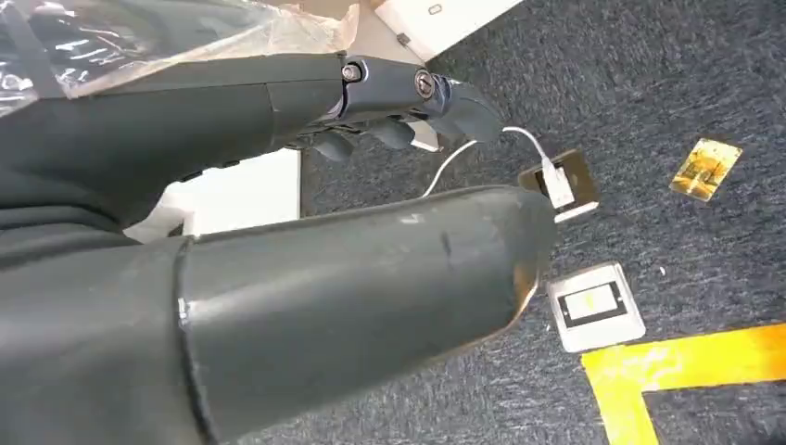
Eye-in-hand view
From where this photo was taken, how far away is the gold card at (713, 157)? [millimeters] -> 554mm
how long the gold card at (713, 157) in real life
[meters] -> 0.087m
